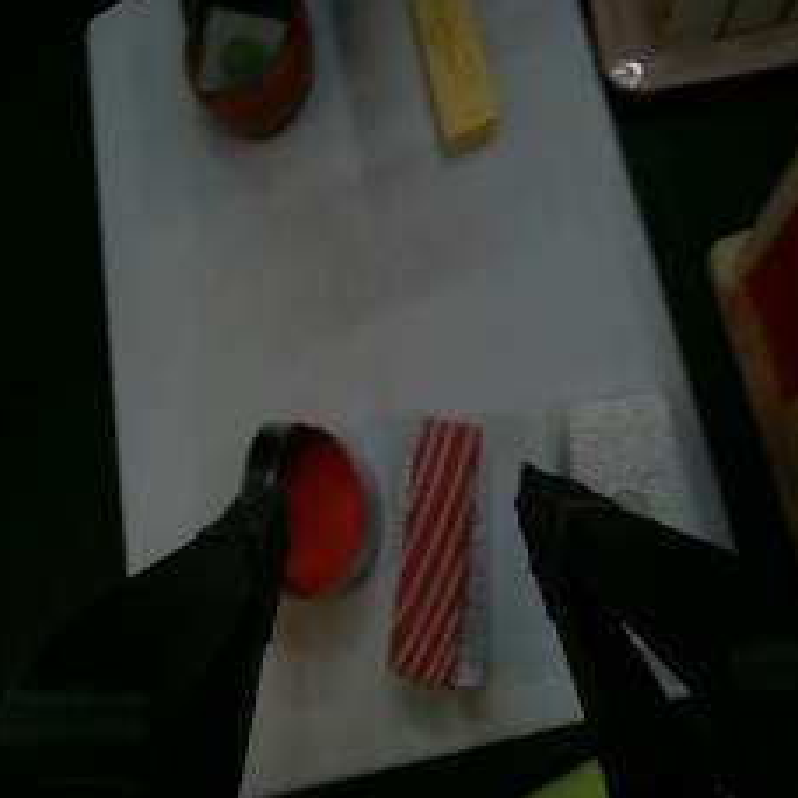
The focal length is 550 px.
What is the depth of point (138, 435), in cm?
27.3
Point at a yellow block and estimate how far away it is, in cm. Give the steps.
Location: (456, 61)
Opposite edges: (424, 75), (486, 61)
Size in the image = sqrt((486 - 424)^2 + (75 - 61)^2) = 64 px
Actual size: about 2.8 cm
Depth = focal length * actual size / size in the image = 550 * 2.8 / 64 = 24.1 cm
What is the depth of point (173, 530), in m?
0.259
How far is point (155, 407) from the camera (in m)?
0.274
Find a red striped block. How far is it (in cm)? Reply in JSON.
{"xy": [446, 551], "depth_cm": 19.5}
